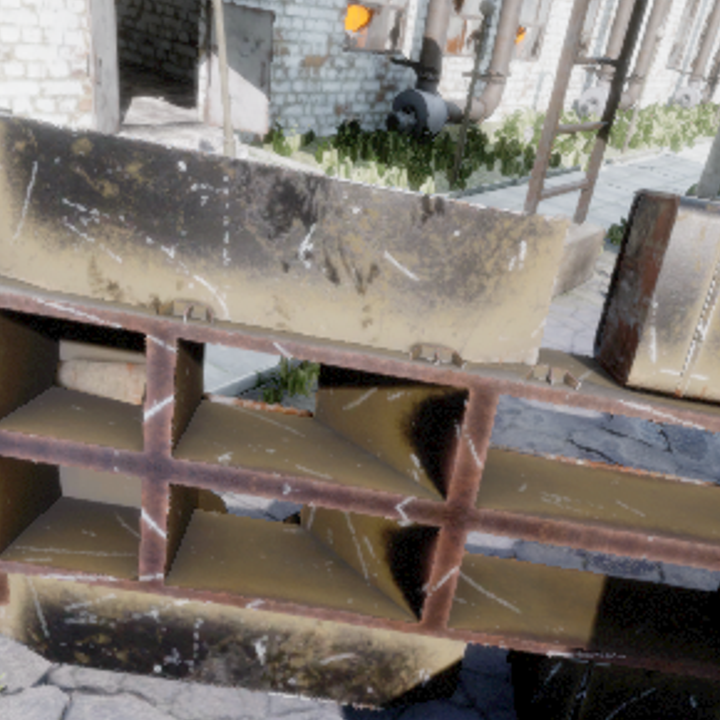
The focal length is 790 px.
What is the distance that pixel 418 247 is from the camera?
3755mm

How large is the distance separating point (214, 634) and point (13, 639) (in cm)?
124

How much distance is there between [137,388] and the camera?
14.7 ft

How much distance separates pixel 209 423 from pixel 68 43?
1237 cm

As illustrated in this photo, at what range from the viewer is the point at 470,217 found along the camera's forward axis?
12.2ft

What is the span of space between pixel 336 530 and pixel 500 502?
1.11 meters

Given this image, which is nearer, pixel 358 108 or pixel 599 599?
pixel 599 599

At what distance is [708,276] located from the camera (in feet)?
12.1

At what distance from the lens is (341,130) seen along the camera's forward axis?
21042 millimetres

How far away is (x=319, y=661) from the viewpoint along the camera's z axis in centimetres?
427

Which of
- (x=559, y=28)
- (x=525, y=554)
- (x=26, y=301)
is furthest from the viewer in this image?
(x=559, y=28)

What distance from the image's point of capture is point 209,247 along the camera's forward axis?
3813 mm

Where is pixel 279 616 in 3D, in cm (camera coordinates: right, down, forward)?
(-45, 143, 422)

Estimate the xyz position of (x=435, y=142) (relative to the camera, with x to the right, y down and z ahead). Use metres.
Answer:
(2.00, -5.23, 21.81)

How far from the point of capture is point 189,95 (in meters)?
20.7

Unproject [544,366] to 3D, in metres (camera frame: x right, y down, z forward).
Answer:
(0.87, 0.05, 3.77)

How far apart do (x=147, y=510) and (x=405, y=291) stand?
5.34 feet

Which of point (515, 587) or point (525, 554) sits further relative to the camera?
point (525, 554)

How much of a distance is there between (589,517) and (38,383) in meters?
2.96

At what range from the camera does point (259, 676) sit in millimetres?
4315

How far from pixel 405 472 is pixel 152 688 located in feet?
6.75

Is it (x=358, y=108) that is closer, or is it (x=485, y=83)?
(x=358, y=108)

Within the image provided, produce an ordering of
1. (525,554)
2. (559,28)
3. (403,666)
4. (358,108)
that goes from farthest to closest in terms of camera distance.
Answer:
(559,28), (358,108), (525,554), (403,666)
